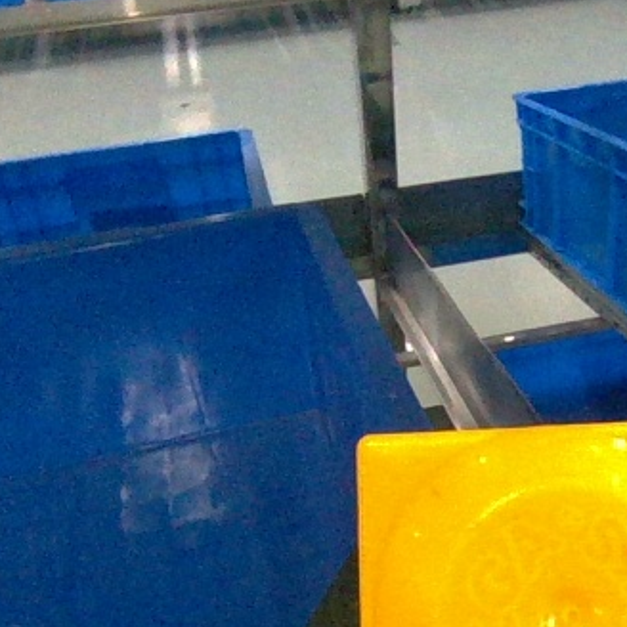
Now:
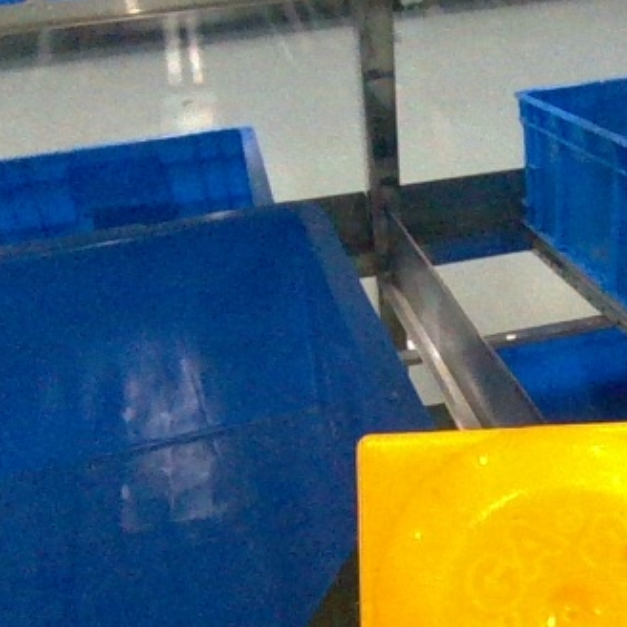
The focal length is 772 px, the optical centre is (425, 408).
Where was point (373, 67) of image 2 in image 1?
[371, 70]
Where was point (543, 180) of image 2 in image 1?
[541, 183]
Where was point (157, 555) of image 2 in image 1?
[156, 556]
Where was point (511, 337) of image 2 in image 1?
[509, 339]
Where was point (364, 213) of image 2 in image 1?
[362, 215]
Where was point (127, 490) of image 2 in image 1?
[125, 491]
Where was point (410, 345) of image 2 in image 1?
[408, 346]
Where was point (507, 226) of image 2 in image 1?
[505, 228]
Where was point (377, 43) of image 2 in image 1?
[375, 45]
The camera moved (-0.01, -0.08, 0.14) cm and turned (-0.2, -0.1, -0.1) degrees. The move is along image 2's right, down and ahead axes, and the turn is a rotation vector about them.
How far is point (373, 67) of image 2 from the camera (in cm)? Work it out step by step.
Same point in image 1: (371, 70)
Lens distortion: small
With the camera's turn undone = (371, 70) rotated by (0.2, 0.1, 0.1) degrees = (373, 67)
Parallax in x = 373 - 373 = 0 px, too small to triangulate
Depth by eye ~ 88.0 cm
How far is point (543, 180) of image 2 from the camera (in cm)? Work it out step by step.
Same point in image 1: (541, 183)
Lens distortion: small
With the camera's turn undone = (541, 183) rotated by (0.2, 0.1, 0.1) degrees = (543, 180)
Parallax in x = 543 - 543 = 0 px, too small to triangulate
Depth by eye ~ 94.1 cm
